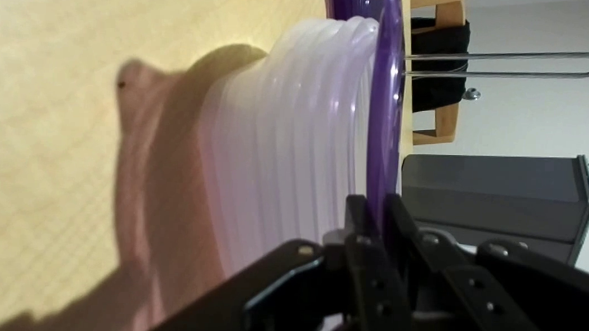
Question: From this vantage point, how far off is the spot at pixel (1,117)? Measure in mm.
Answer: 133 millimetres.

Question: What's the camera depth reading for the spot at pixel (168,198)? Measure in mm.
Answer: 209 millimetres.

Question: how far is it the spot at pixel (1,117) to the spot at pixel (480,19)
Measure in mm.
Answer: 2267 millimetres.

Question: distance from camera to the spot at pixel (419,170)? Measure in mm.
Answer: 908 millimetres.

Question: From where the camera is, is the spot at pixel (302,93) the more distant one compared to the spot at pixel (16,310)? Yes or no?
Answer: Yes.

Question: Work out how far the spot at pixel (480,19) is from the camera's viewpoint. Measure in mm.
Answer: 2038 millimetres.

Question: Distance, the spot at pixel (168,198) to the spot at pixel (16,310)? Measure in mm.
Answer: 82 millimetres.

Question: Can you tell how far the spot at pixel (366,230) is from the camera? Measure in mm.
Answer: 136 millimetres.

